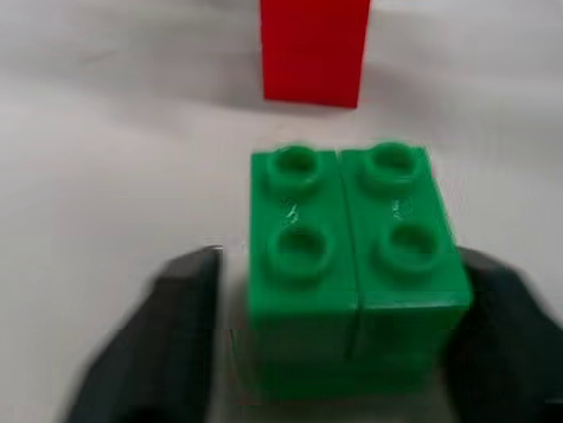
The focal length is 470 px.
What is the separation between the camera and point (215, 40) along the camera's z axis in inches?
6.87

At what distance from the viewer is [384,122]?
0.144m

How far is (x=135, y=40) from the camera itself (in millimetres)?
174

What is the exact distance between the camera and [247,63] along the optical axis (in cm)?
16.5

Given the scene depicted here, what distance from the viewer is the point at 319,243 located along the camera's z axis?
0.249 ft

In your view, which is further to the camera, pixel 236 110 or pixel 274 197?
pixel 236 110

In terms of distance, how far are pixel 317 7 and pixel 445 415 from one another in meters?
0.105

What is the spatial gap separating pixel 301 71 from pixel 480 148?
57 mm

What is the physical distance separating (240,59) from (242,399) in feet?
0.393

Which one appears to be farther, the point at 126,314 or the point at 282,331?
the point at 126,314

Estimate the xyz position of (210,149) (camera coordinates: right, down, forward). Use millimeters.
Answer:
(-20, -18, 136)

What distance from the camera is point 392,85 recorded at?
15.6 centimetres

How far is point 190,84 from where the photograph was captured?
15.7 centimetres

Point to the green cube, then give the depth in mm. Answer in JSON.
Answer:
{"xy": [354, 263], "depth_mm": 72}

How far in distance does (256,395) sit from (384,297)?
0.037 meters

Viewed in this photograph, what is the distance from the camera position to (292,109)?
0.149 metres

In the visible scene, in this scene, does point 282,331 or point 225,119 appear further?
point 225,119

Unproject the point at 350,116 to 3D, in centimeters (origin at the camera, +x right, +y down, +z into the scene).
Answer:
(2.1, -2.9, 14.6)
